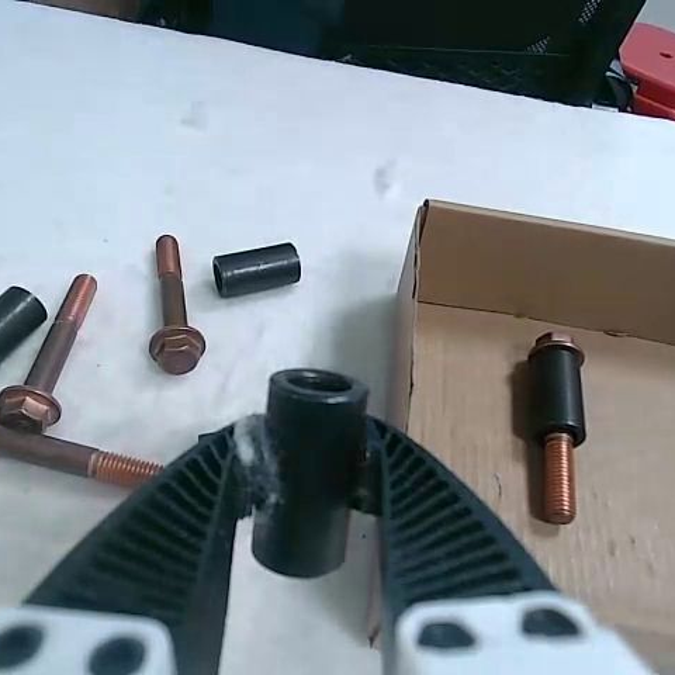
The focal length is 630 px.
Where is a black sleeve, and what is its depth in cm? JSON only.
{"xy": [312, 400], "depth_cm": 11.7}
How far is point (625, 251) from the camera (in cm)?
24.6
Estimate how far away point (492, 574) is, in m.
0.088
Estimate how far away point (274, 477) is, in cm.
12.1
